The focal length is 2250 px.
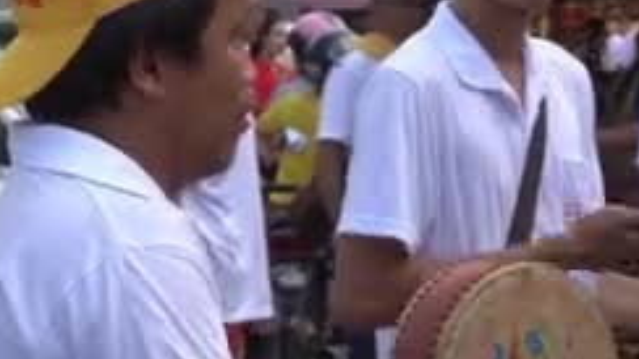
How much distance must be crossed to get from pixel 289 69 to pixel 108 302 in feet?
38.0

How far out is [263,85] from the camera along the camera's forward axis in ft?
41.3

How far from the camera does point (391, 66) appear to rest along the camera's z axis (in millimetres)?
3851

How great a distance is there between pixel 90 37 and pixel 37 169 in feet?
0.52

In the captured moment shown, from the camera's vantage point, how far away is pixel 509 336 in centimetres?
308

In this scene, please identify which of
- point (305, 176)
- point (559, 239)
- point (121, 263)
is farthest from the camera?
point (305, 176)

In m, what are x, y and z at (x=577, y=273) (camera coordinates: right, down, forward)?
(0.44, 0.16, 3.86)

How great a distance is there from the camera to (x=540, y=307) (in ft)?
10.3

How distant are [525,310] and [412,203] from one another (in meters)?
0.65

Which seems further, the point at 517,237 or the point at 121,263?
the point at 517,237

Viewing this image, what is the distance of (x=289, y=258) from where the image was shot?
1111cm

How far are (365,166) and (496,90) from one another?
272mm

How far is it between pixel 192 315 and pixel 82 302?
0.37 feet

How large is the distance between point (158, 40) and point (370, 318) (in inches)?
55.2

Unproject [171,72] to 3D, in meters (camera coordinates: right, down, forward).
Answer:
(-0.16, -0.12, 2.44)

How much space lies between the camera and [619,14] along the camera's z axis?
8931 mm

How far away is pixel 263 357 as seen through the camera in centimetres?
1083

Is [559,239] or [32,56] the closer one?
[32,56]

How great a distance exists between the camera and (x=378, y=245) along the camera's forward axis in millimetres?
3746

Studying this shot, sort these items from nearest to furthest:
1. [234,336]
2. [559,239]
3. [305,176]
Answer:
[559,239] → [234,336] → [305,176]

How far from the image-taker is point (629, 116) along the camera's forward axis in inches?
311

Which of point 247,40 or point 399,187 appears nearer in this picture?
point 247,40

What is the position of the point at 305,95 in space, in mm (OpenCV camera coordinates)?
(-72, -424, 11417)
